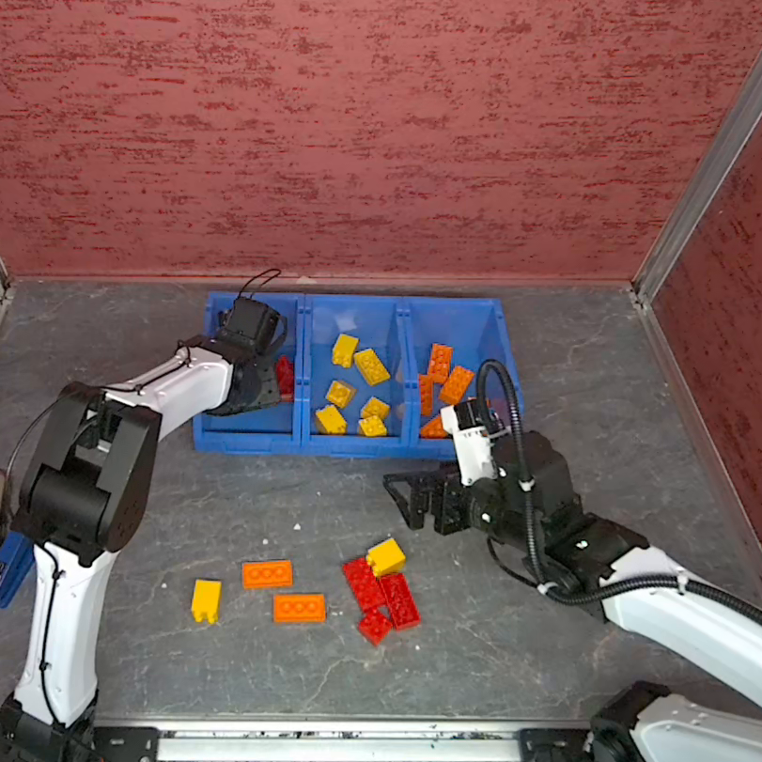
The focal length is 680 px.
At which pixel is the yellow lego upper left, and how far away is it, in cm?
(334, 424), 100.6 cm
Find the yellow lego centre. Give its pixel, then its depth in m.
(386, 557), 0.892 m
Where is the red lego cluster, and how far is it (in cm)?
(384, 601), 86.4 cm
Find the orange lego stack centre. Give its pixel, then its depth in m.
(286, 608), 0.868 m
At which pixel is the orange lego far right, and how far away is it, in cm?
(442, 354), 112.0 cm
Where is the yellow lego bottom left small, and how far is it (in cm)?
(207, 597), 85.9 cm
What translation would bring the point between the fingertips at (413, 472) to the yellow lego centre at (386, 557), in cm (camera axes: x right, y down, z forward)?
-2.9, 11.9, 4.0
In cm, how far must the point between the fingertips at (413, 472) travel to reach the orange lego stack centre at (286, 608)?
23.9
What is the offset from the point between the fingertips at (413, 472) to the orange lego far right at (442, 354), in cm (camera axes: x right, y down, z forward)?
9.4, -14.4, 26.7
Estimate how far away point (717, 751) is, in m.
0.562
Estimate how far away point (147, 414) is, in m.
0.586
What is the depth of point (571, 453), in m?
1.029
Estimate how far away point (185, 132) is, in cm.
102.7
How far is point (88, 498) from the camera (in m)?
0.571
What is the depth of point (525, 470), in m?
0.628
